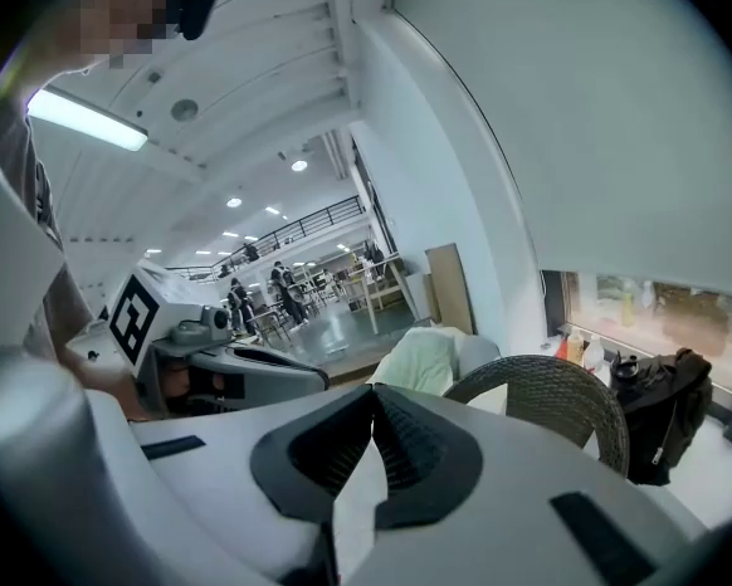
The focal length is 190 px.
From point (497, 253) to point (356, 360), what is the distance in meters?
1.641

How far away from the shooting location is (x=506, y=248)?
694mm

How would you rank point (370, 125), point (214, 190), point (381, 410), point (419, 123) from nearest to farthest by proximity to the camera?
1. point (381, 410)
2. point (419, 123)
3. point (370, 125)
4. point (214, 190)

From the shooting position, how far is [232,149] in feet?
5.402

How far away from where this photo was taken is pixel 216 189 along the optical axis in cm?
184.7

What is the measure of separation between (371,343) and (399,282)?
77.3 cm

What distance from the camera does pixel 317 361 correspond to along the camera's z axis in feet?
7.403

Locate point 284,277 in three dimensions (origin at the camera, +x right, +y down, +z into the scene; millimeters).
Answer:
(-1862, -356, 4166)

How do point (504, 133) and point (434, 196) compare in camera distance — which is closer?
point (504, 133)

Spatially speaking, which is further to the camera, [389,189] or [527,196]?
[389,189]

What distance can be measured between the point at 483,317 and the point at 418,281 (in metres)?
1.100

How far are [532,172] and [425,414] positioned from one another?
0.915 metres

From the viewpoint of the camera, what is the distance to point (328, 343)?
8.783ft

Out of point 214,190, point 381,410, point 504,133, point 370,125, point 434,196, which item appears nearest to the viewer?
point 381,410

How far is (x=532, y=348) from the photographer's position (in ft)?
2.483

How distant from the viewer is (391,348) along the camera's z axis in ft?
6.033

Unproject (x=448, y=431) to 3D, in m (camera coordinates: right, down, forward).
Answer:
(0.031, 0.054, 0.060)

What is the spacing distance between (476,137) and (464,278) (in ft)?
2.527

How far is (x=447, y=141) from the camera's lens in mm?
650

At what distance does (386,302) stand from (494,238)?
101.24 inches

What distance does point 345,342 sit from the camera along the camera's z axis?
2478 millimetres

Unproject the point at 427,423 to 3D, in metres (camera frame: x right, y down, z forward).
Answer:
(0.025, 0.055, 0.069)

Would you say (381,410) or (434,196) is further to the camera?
(434,196)
